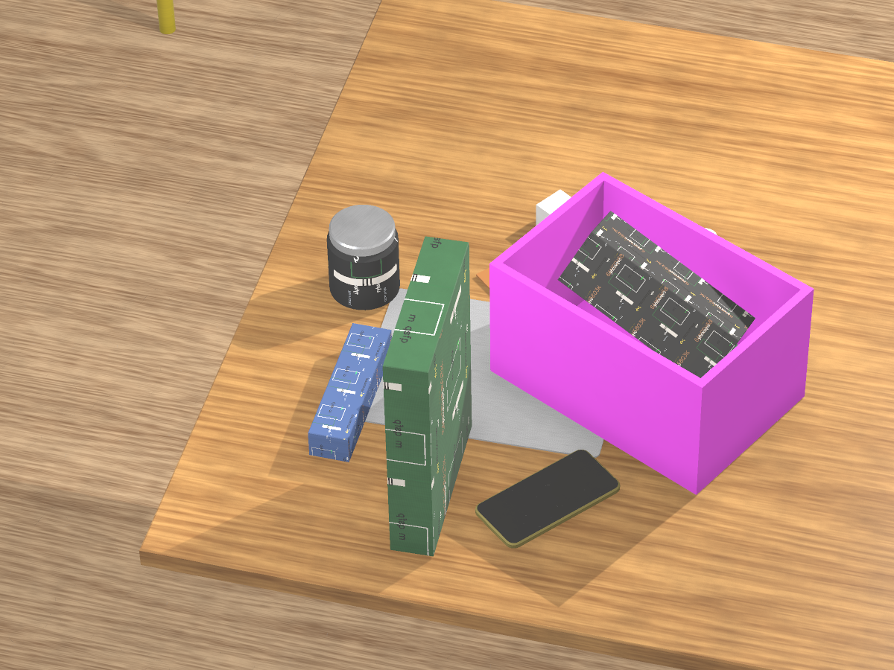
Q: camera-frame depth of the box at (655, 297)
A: 3.6 m.
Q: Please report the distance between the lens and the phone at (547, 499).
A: 3.6 m.
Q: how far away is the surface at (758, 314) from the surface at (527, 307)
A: 0.3 m.
